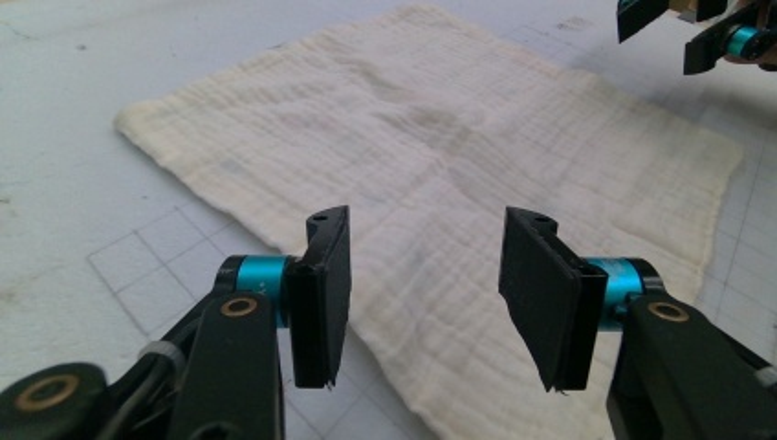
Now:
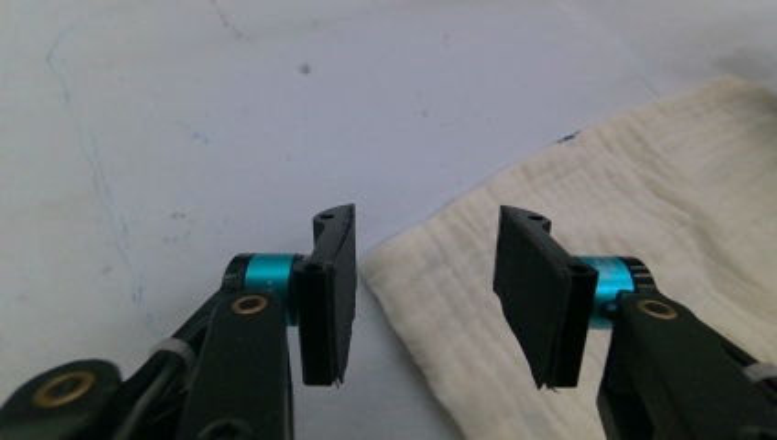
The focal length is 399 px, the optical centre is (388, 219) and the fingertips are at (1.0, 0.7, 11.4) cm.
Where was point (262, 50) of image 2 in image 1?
[47, 43]
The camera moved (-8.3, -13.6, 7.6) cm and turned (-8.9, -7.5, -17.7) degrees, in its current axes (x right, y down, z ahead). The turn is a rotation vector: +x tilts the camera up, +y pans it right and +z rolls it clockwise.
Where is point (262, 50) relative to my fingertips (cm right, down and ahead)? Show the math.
Match in image 1: (47, 43)
Lens distortion: small
Corrected for the turn = (47, 43) rotated by (8.9, 7.5, 17.7) degrees = (176, -108)
Disparity in y = -108 - 50 = -158 px
Pixels from centre = -108 - 219 = -327 px
Depth = (focal length * move down - pixels from centre * move ahead) / disparity = (399 * (-13.6) - (-327) * 7.6) / (-158) = (-5426.4 - (-2485.2)) / (-158) = -2941.2 / (-158) = 18.6 cm
Right of the camera = (x - centre x) * depth / focal length = (262 - 388) * 18.6 / 399 = -5.9 cm
Down from the camera = (y - centre y) * depth / focal length = (50 - 219) * 18.6 / 399 = -7.9 cm
Offset = (right, down, depth) - fingertips = (-5.9, -7.9, 18.6) - (1.0, 0.7, 11.4) = (-6.9, -8.6, 7.2) cm
Between the fingers? no
